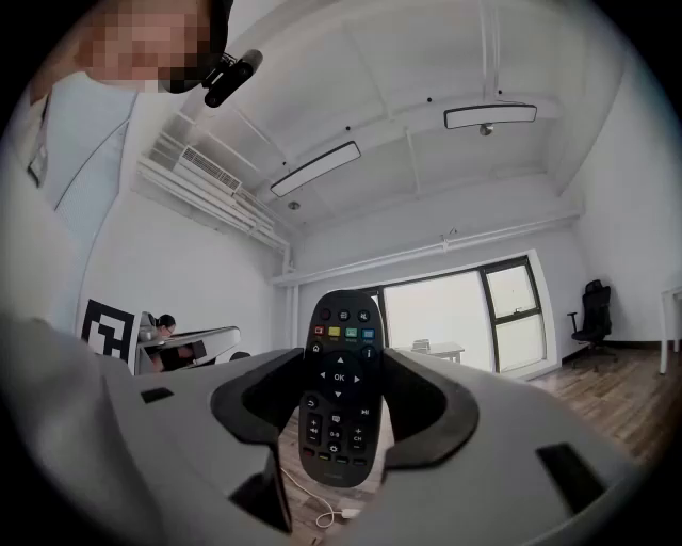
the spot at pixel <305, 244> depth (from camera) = 3.3 m.
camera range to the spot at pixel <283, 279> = 2.8 m.
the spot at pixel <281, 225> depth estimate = 3.3 m.
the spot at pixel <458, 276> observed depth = 2.3 m.
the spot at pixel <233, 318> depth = 2.3 m.
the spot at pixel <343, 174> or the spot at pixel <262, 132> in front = The spot at pixel <262, 132>.
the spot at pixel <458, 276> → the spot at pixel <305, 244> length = 2.9 m.
